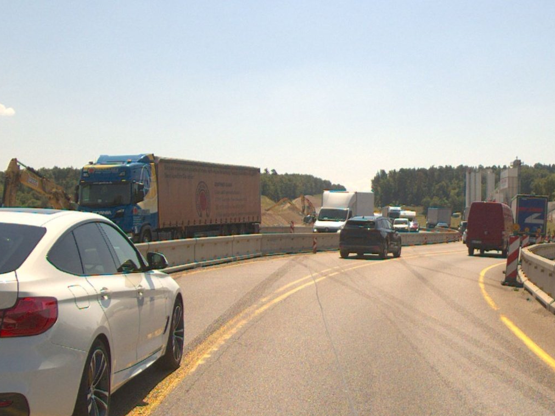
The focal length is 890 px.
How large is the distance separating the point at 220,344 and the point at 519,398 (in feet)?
13.8

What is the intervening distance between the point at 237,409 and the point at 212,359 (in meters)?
2.47

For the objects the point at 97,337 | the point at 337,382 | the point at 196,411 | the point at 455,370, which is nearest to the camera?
the point at 97,337

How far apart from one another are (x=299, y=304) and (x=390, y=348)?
5.05 m

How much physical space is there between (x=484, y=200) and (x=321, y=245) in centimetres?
886

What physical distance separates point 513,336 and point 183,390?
5513 mm

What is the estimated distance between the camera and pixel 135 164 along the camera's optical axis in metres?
36.7

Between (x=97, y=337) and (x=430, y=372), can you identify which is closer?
(x=97, y=337)

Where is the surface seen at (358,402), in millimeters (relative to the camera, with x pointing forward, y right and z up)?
(7382, 673, -1552)

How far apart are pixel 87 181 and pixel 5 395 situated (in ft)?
108

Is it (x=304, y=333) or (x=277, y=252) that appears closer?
(x=304, y=333)

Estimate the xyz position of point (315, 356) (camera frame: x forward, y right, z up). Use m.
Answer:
(9.83, 0.43, -1.57)

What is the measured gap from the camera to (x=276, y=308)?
48.8ft

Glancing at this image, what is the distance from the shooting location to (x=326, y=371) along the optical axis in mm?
8918

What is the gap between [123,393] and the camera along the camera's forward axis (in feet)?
21.5

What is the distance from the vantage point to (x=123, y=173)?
36.3 m

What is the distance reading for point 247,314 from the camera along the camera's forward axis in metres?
13.9

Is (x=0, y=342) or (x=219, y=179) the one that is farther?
(x=219, y=179)

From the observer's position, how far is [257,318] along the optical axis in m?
13.5

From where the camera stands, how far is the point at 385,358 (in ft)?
32.0

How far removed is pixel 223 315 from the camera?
45.2ft

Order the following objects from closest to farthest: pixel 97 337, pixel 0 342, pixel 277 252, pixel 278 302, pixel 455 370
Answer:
pixel 0 342, pixel 97 337, pixel 455 370, pixel 278 302, pixel 277 252

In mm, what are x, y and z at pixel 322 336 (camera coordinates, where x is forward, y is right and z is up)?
(11477, 585, -1583)
